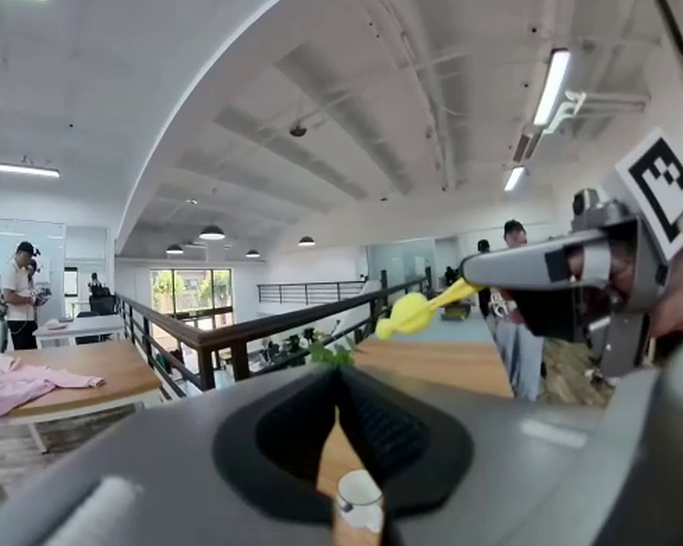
Q1. I need to know which is nearer the camera, the surface at (229, 128) or the surface at (393, 259).
A1. The surface at (229, 128).

Q2. Which has the lower depth value, the surface at (353, 96) or the surface at (358, 223)?
A2. The surface at (353, 96).

Q3. Need to know if the surface at (338, 166) is further from the camera than the surface at (442, 268). Write 1 for yes and 0 for no.
A3. 0

Q4. Not the pixel distance, the real one: how far is the surface at (442, 268) from the surface at (353, 96) in meters?
A4. 5.32 m.

Q5. Estimate the distance between the camera and the surface at (375, 217). Report lengths in meters.
A5. 6.13 m.

Q6. Can you estimate how far the surface at (393, 259) is from the surface at (375, 217) in meters?
A6. 1.45 m.

